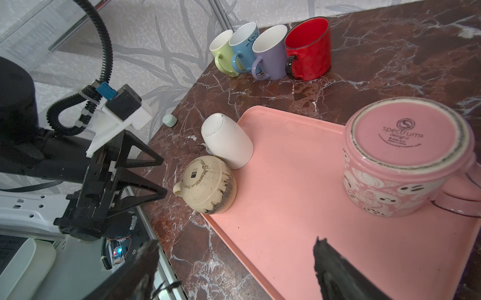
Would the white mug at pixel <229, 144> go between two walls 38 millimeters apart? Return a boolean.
false
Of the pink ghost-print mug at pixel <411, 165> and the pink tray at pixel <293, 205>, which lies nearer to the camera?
The pink ghost-print mug is the nearer one.
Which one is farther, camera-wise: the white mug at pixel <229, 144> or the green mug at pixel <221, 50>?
The green mug, I'd say.
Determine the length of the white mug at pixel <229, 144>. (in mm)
It comes to about 120 millimeters.
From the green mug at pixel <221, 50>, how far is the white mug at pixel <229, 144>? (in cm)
Roughly 30.8 centimeters in a straight line.
